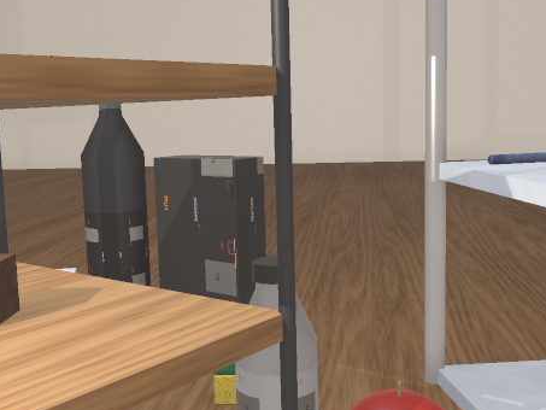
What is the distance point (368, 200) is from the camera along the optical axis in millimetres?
2222

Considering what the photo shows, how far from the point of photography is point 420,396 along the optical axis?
0.529 metres

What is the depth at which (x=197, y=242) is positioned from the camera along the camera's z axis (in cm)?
94.4

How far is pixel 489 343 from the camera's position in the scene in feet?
2.875

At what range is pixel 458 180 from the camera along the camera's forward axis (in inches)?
26.40

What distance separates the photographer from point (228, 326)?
410 millimetres

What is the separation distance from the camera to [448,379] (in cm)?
72.0

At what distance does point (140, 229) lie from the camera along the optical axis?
98.4 cm

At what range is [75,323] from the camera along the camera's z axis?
42.0 cm
